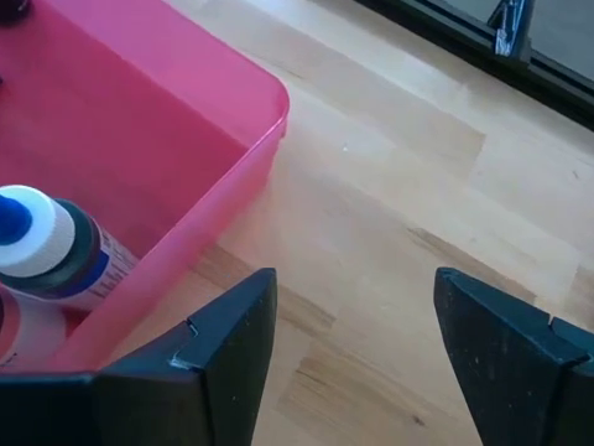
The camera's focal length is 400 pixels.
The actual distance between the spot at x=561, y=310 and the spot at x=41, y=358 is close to 27 centimetres.
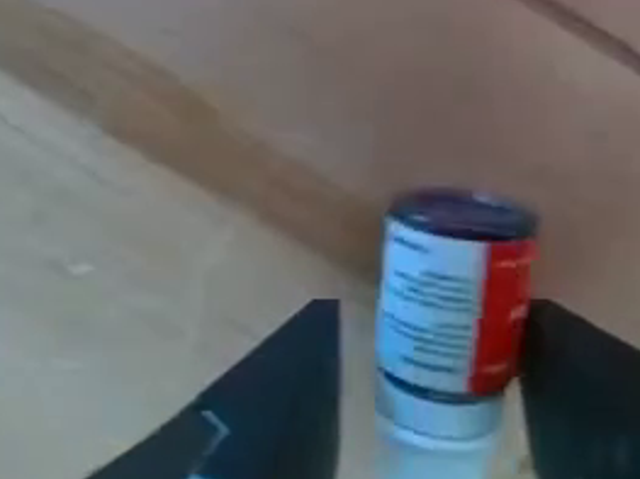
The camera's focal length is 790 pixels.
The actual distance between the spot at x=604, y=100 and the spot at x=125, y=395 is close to 8 centimetres.
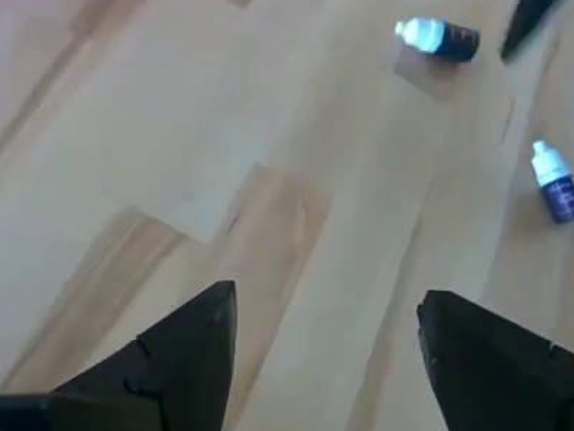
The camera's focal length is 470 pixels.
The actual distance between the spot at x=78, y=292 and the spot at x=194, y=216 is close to 6 centimetres.
